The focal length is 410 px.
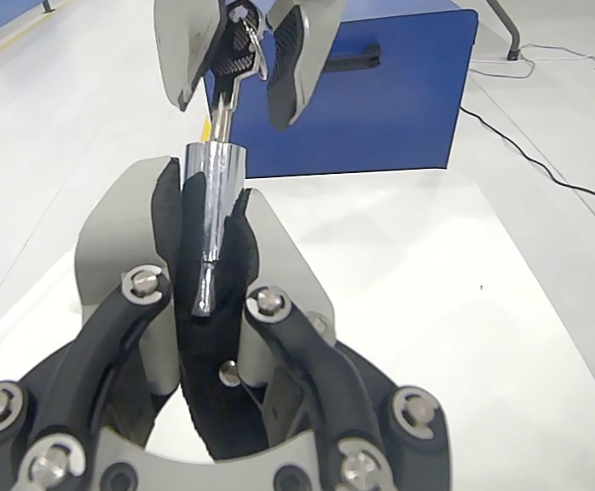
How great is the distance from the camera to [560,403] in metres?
0.42

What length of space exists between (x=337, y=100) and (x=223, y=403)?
0.62 metres

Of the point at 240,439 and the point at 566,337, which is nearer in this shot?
the point at 240,439

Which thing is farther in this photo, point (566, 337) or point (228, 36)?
point (566, 337)

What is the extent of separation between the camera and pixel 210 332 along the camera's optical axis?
0.348 ft

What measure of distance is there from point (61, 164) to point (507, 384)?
196.2cm

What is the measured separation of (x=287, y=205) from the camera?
2.058 ft

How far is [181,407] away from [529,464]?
0.30 m

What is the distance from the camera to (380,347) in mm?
461

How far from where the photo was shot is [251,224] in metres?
0.11

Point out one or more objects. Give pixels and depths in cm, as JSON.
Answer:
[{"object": "lock", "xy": [211, 219], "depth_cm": 11.1}, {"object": "key", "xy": [238, 52], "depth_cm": 12.3}]

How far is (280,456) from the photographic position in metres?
0.07

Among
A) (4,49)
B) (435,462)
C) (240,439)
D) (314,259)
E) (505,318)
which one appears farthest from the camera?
(4,49)

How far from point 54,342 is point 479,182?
1.58 metres

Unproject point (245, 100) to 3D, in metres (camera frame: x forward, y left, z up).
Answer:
(0.653, 0.081, 0.239)

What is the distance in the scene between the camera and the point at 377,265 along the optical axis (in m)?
0.54

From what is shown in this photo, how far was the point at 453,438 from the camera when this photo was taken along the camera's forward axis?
0.40 m

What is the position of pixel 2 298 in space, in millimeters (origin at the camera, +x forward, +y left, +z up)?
(1223, 979, -193)
